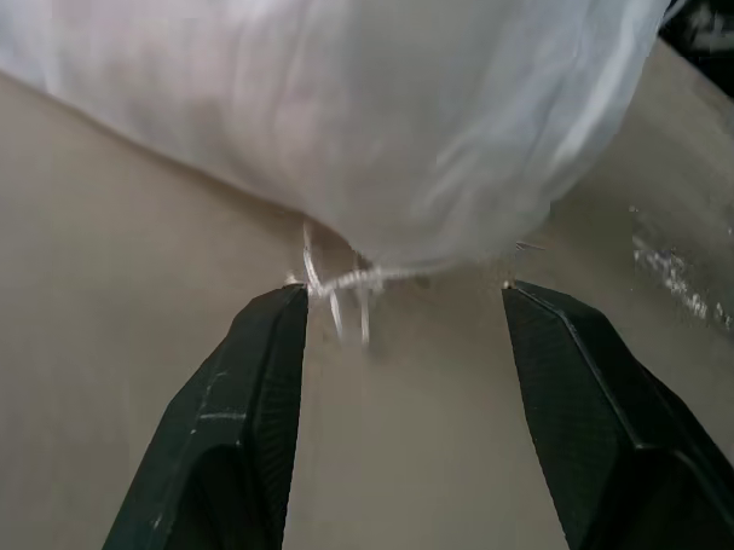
real distance the surface at x=121, y=181 to the surface at x=74, y=337: 5.2 cm
proximity winner the surface at x=121, y=181 vs the surface at x=79, y=474: The surface at x=79, y=474
true distance the surface at x=195, y=319 to the surface at x=184, y=158: 5.6 cm
